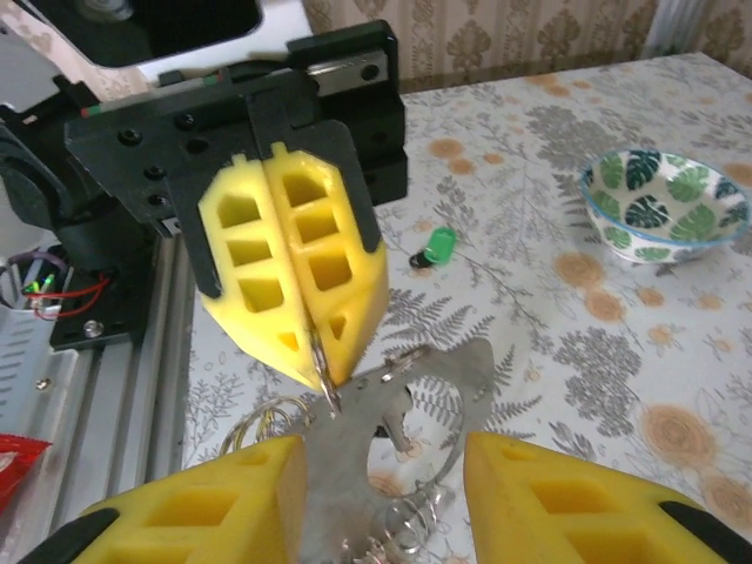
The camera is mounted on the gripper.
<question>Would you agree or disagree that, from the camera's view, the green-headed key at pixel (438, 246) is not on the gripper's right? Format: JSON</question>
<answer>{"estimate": "disagree"}</answer>
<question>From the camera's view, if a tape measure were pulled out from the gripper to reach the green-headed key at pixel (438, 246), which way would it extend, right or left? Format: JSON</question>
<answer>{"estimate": "right"}</answer>
